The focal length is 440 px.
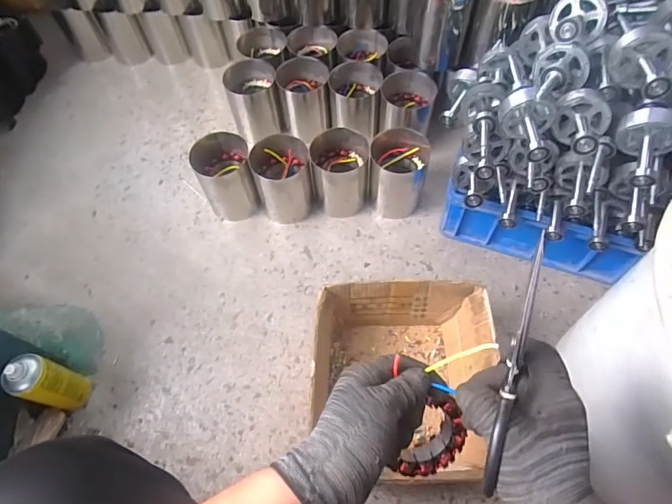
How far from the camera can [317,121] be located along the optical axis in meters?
1.065

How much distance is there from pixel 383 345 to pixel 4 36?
116.6 centimetres

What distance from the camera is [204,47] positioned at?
4.031 ft

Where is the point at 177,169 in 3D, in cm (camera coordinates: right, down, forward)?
(-38.9, -20.4, 108.1)

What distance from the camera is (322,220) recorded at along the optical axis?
99.5 cm

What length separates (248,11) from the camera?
109.6cm

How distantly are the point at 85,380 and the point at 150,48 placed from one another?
92.3cm

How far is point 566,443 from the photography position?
311 millimetres

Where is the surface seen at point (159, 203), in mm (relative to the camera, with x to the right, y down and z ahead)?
(-413, -113, 1028)

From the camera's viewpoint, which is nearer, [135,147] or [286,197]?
[286,197]

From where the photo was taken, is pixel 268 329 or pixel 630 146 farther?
pixel 268 329

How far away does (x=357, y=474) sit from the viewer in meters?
0.314

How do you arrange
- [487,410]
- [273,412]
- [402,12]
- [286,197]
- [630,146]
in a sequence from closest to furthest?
[487,410] → [630,146] → [273,412] → [286,197] → [402,12]

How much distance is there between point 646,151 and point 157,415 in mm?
889

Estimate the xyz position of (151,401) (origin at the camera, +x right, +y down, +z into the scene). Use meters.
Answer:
(-0.337, 0.274, 0.806)

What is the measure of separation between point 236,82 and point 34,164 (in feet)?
1.859

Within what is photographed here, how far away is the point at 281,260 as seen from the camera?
940 mm

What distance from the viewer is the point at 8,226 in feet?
3.268

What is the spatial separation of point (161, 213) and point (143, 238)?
7.2 cm

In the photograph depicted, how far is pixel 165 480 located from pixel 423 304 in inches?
20.65

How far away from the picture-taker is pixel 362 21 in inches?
42.04

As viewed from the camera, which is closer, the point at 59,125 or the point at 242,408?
the point at 242,408

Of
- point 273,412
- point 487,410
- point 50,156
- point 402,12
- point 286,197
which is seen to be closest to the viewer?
point 487,410
